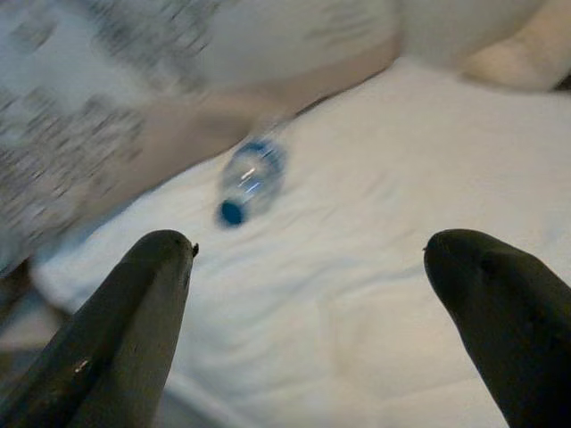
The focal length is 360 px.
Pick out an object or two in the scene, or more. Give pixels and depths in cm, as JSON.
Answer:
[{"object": "bottle", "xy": [251, 181], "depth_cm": 41.7}]

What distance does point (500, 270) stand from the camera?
75 millimetres

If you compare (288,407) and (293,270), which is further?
(293,270)

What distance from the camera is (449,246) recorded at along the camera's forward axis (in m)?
0.093

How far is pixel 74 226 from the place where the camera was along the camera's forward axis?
35.6 cm

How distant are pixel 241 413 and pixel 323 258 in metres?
0.154

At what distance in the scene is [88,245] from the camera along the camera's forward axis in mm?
369

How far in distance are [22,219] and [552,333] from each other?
1.250ft

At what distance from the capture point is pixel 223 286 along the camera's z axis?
33.8cm

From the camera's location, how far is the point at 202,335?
0.318 meters

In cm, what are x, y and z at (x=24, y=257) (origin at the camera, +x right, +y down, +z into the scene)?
(-23.9, 4.1, 33.1)

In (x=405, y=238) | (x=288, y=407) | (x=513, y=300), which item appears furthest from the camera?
(x=405, y=238)

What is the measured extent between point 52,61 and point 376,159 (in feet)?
1.364

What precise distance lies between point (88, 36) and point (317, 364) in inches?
15.08

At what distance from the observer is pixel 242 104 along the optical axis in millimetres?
537

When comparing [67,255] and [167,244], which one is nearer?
[167,244]

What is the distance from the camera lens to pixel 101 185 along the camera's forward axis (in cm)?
37.0

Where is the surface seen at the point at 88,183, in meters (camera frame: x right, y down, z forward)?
(-0.196, -0.029, 0.360)
